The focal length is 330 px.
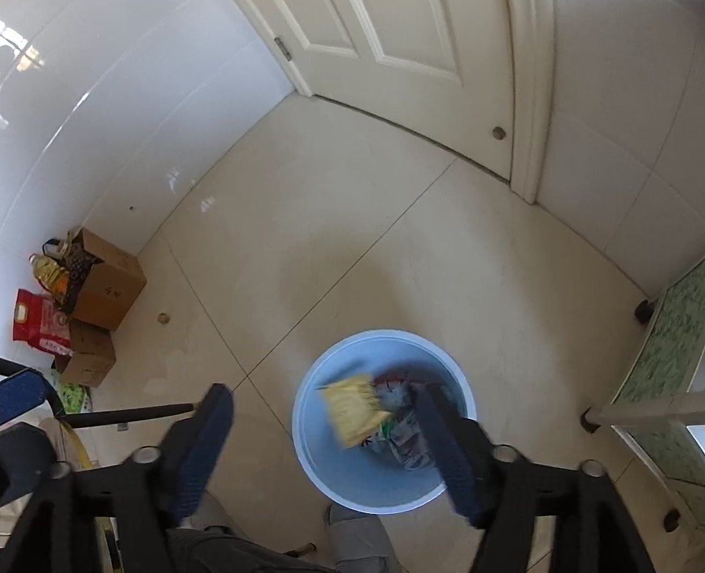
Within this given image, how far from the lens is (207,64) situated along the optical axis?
35.79 inches

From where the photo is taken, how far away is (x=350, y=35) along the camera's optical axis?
0.698 metres

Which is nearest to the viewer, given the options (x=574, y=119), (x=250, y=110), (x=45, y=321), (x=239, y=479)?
(x=574, y=119)

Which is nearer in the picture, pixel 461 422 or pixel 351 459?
pixel 461 422

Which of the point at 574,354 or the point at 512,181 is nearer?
the point at 574,354

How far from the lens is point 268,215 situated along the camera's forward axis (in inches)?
39.41

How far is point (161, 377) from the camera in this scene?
0.906 metres

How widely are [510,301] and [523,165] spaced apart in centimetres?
31.8

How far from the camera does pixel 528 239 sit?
71.6cm

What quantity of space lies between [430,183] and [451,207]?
9.9 centimetres

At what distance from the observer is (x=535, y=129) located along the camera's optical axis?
0.536 meters

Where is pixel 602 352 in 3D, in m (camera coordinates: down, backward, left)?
(0.132, -0.560, -0.554)

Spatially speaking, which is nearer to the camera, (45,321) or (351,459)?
(351,459)

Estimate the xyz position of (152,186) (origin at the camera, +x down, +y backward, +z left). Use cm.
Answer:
(-39.8, -106.5, 76.0)

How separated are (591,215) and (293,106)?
3.749ft

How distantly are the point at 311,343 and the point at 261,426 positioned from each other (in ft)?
0.804

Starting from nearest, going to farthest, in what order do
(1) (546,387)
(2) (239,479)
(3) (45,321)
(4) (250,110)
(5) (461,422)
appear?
(5) (461,422) → (1) (546,387) → (2) (239,479) → (3) (45,321) → (4) (250,110)

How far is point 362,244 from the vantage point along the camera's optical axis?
2.788 feet

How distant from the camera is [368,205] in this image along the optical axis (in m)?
0.890

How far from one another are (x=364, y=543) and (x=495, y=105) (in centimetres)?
93.5

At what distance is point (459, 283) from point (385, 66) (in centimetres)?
59.7

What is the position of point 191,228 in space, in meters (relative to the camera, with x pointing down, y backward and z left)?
(-0.224, -1.119, 0.597)

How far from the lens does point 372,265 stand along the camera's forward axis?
32.21 inches
